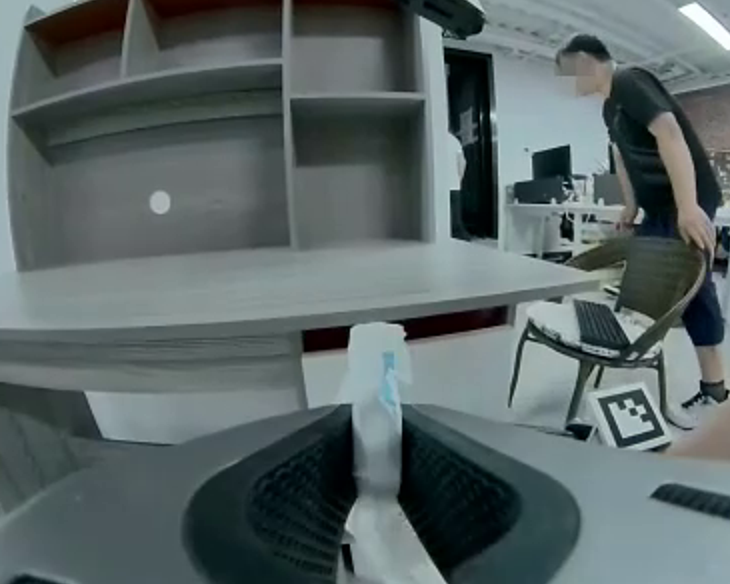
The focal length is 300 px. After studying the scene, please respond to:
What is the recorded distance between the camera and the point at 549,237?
145.34 inches

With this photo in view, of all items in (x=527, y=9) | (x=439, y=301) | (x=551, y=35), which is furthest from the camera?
(x=551, y=35)

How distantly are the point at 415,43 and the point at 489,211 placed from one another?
3628mm

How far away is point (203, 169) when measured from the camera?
0.568 meters

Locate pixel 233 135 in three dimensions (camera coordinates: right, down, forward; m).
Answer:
(-0.284, -0.325, 0.556)

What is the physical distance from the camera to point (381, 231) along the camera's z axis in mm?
663

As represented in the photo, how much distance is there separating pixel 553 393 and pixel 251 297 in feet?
4.927

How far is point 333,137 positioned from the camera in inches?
23.22

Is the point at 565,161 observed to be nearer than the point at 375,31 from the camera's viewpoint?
No

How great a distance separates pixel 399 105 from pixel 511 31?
156.00 inches

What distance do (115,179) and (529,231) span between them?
13.832 ft

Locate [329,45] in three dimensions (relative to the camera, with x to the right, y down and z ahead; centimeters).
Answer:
(-8.7, -53.6, 52.7)

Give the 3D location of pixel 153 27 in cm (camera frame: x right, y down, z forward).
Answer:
(-46.5, -54.3, 41.9)

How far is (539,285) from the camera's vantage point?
25.0 centimetres

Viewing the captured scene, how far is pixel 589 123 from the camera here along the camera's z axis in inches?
130.57

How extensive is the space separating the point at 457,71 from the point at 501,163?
55.36 inches

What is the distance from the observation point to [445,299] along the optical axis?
9.22 inches

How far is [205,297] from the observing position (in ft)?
0.900

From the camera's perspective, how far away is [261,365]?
9.97 inches

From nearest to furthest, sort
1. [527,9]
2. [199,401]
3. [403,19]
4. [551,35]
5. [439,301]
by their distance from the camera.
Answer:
[439,301]
[199,401]
[403,19]
[527,9]
[551,35]

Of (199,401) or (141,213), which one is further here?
(141,213)

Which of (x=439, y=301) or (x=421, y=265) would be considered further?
(x=421, y=265)

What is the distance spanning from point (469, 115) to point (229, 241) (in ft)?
12.978
